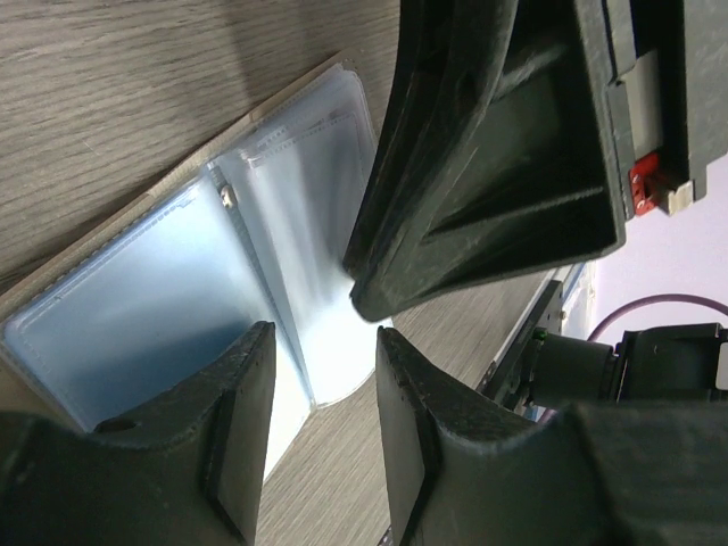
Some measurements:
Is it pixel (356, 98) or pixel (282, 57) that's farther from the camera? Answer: pixel (356, 98)
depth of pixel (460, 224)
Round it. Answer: 14cm
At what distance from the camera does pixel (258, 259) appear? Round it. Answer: 15cm
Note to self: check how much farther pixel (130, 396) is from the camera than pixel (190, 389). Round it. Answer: 2cm
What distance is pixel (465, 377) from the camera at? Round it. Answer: 33cm
